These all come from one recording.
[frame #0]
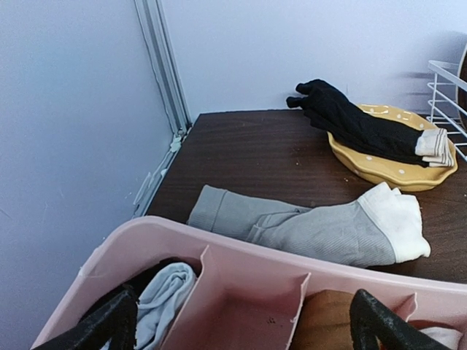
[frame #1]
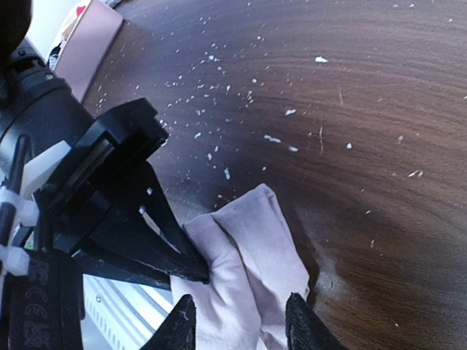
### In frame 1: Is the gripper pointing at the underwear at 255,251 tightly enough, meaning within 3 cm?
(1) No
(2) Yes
2

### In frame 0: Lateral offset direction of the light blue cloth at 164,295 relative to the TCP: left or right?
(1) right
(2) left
2

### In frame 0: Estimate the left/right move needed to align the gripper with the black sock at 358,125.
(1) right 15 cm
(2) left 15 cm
1

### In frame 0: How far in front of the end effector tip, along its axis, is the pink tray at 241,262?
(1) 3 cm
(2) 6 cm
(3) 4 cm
3

